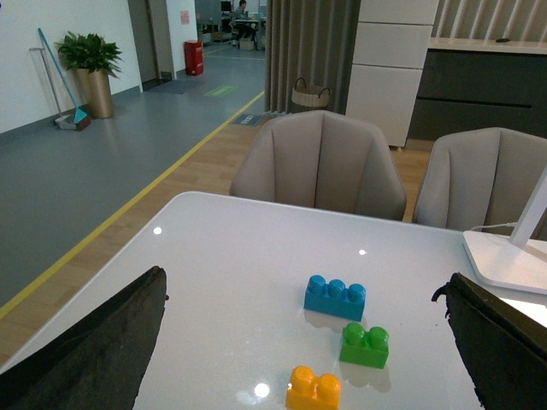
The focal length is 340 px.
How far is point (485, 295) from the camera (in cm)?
8.7
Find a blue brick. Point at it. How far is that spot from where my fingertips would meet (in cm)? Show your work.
Where the fingertips would meet: pixel (302, 281), depth ≈ 10.2 cm
Blue brick: pixel (335, 299), depth ≈ 54.3 cm
Ahead = object depth - fingertip depth = 54.3 - 10.2 = 44.1 cm
Right of the fingertips ≈ 9.2 cm
Down from the fingertips ≈ 12.2 cm
Distance = sqrt(ahead^2 + right^2 + down^2) = sqrt(44.1^2 + 9.2^2 + 12.2^2) = 46.7 cm
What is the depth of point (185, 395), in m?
0.445
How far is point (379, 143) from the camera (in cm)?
87.4
